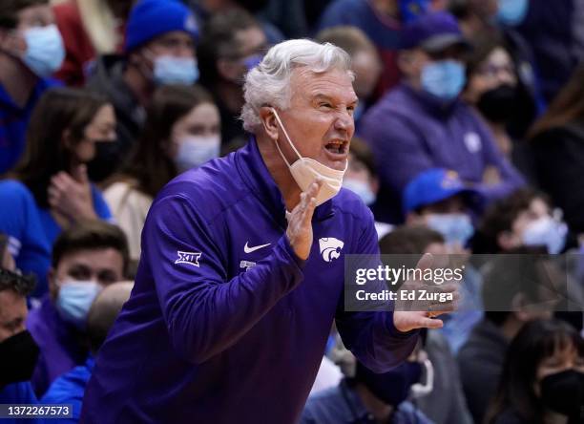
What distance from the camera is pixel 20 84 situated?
1326cm

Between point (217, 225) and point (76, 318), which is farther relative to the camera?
point (76, 318)

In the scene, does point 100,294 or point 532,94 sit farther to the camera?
point 532,94

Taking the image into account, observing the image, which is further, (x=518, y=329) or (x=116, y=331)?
(x=518, y=329)

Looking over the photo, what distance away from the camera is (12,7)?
42.9 ft

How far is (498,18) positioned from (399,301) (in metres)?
12.5

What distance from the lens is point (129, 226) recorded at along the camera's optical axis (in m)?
12.5

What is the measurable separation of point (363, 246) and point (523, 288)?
1207mm

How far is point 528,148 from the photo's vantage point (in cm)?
1761

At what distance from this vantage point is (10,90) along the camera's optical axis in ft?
43.3

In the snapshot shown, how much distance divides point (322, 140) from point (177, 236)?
0.59 metres

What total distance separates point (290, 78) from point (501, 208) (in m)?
6.78

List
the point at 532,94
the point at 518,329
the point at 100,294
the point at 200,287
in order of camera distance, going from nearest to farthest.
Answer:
the point at 200,287 < the point at 100,294 < the point at 518,329 < the point at 532,94

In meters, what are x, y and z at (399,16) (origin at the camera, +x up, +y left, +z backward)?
(1.36, -0.75, -18.02)

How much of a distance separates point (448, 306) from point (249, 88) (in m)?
1.01

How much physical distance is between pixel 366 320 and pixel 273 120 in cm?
66

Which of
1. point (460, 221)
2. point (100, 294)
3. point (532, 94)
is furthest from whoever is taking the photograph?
point (532, 94)

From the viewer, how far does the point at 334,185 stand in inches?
282

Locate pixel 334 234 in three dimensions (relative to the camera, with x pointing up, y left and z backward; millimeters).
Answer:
(-66, -125, -7637)

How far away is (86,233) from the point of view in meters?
10.6

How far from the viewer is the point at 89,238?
34.8 ft

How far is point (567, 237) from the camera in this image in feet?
48.0

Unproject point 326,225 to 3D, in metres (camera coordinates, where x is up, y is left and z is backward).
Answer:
(-0.04, -0.10, -7.64)
